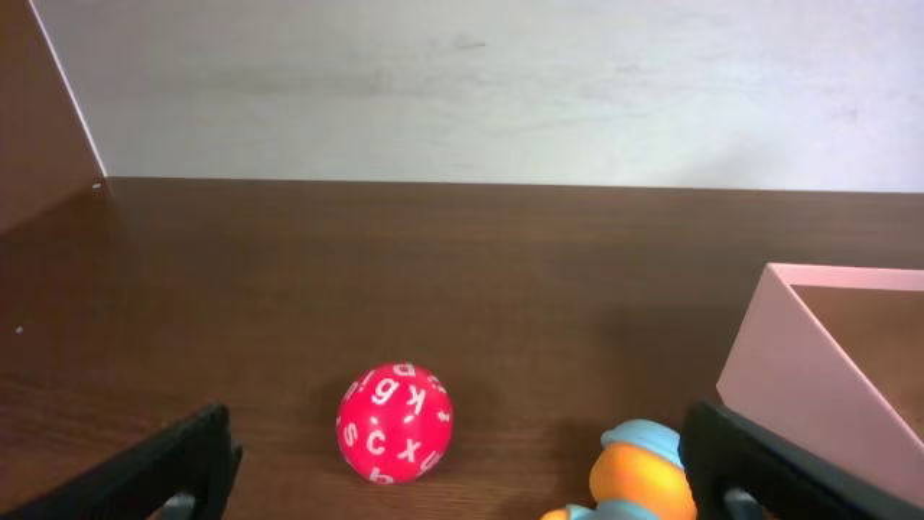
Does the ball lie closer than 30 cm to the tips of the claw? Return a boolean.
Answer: true
